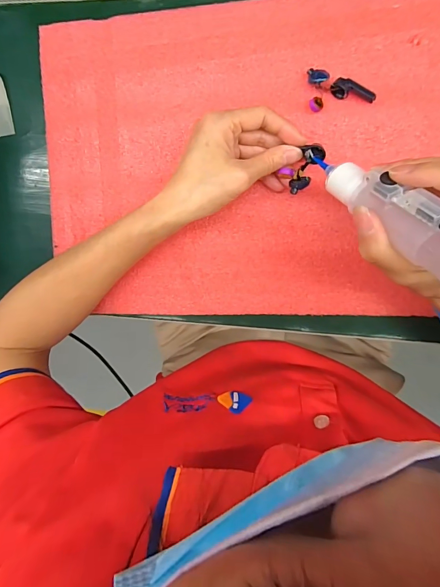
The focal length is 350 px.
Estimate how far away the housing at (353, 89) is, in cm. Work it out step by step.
Endpoints: (329, 88), (375, 93)
Real size ≈ 3.7 cm
Size in pixels = √((375 - 329)² + (93 - 88)²) = 46 px
Depth = focal length × real size / size in pixels = 350 × 3.7 / 46 = 28.2 cm
